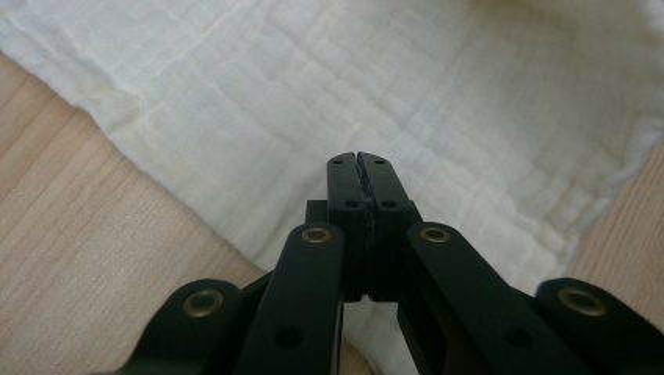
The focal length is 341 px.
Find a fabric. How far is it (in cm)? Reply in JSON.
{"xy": [408, 100], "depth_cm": 12.4}
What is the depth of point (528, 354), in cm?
4.4
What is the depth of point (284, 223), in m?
0.110
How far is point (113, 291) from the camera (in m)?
0.101
